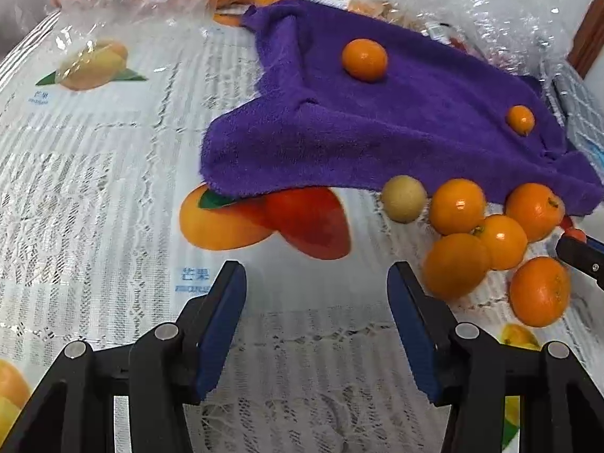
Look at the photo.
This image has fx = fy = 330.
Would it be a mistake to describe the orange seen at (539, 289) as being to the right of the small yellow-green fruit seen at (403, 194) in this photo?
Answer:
No
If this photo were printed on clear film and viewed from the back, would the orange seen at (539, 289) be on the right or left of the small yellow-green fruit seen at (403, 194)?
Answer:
Left
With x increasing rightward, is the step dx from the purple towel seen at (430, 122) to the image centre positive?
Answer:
No
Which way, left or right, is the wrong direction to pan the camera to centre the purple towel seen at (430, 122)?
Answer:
Left
